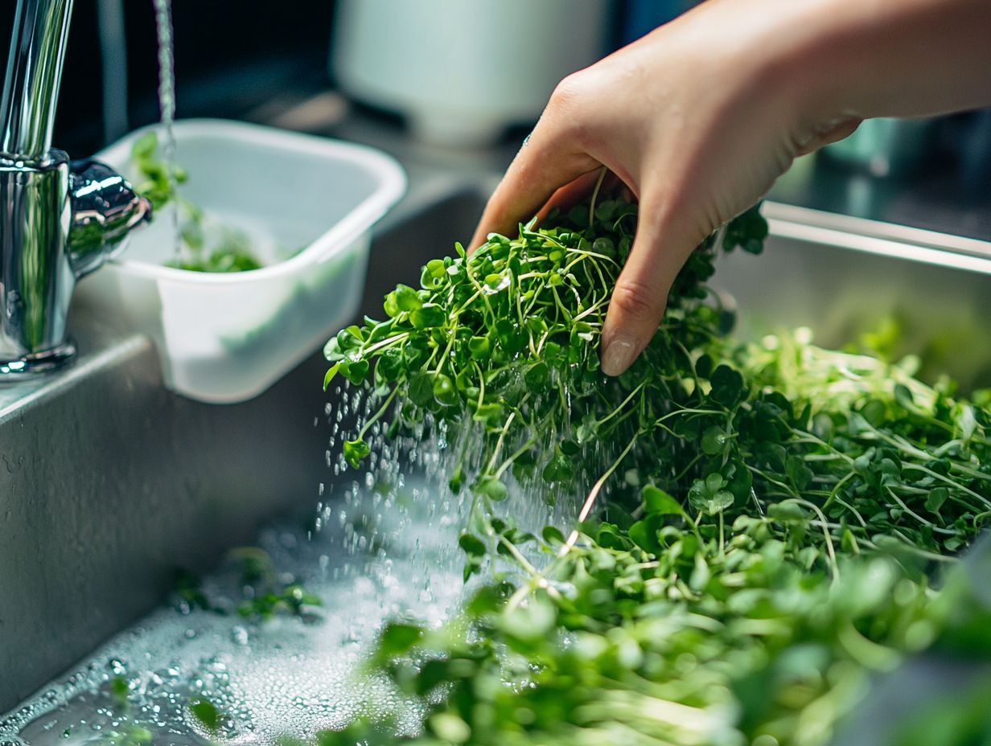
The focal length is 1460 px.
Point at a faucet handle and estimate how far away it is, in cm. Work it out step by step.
Location: (101, 214)
Endpoints: (92, 271), (108, 166)
Size in pixels = sqrt((108 - 92)^2 + (271 - 166)^2) = 106 px
Actual size ≈ 4.7 cm
Depth = focal length * actual size / size in pixels = 1460 * 4.7 / 106 = 64.7 cm
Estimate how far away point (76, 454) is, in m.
0.654
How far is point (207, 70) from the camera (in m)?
0.927
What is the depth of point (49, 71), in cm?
60.7
